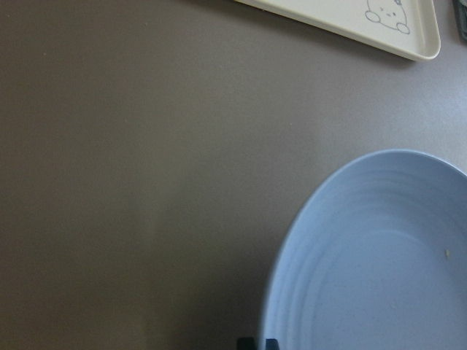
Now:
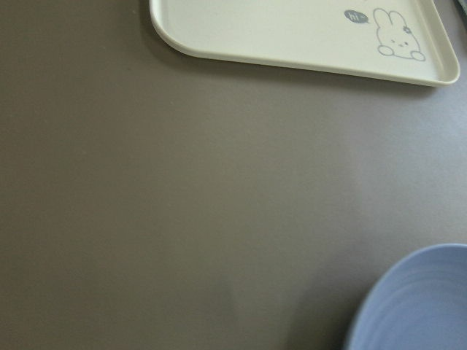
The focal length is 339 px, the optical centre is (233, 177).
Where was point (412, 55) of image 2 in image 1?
[398, 26]
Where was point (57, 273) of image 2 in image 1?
out of view
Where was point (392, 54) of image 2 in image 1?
[379, 21]
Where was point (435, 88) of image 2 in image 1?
[414, 62]
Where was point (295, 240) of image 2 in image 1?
[250, 176]
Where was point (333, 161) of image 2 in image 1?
[300, 111]
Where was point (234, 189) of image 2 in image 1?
[198, 118]
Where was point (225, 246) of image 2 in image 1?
[179, 169]
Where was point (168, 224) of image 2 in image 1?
[125, 139]
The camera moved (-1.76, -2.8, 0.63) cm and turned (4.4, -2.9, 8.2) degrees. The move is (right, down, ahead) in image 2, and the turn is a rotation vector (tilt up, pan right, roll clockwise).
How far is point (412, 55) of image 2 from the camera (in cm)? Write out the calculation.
Match in image 1: (398, 26)
Lens distortion: small
With the camera's turn undone = (398, 26) rotated by (-4.4, 2.9, -8.2) degrees = (392, 30)
Disparity in y = 30 − 55 = -25 px
Pixels from centre = 30 − 177 = -147 px
Depth = (focal length × move down − pixels from centre × move ahead) / disparity = (339 × (-2.8) − (-147) × 0.63) / (-25) = (-949.2 − (-92.61)) / (-25) = -856.59 / (-25) = 34.3 cm
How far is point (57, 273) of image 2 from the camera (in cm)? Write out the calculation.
Match in image 1: out of view, so can't triangulate
Depth ≈ 18.3 cm
